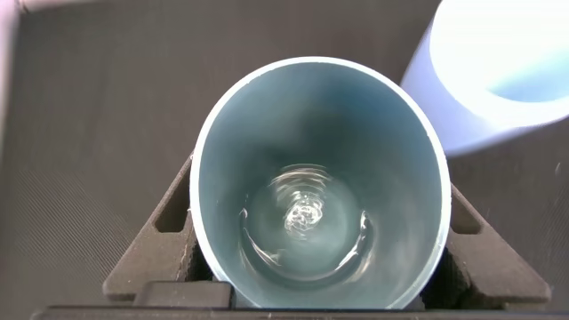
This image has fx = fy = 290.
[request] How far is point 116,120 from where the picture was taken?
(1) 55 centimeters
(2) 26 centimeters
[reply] (2)
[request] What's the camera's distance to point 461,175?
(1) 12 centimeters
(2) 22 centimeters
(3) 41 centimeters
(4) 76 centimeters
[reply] (2)
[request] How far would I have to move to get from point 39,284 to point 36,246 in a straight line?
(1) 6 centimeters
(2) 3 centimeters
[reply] (2)
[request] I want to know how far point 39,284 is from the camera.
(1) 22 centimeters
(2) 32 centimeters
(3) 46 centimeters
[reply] (1)
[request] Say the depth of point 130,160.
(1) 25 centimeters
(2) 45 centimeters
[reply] (1)
